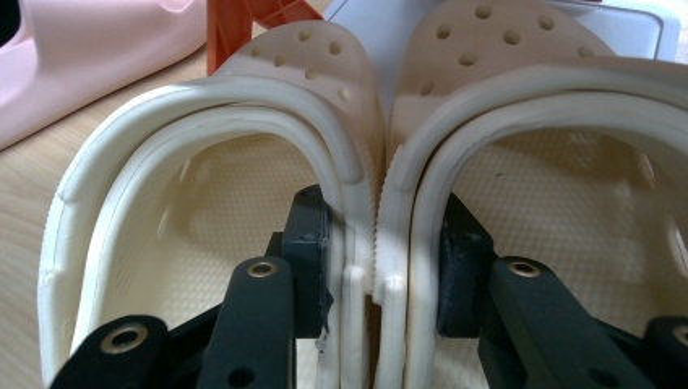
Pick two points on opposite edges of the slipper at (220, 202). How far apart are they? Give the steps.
Physical span: about 8.7 cm
Opposite edges: (54, 199), (373, 205)
Span in pixels = sqrt((373 - 54)^2 + (205 - 199)^2) = 319 px
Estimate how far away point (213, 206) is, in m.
0.179
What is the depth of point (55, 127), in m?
0.283
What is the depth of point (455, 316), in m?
0.079
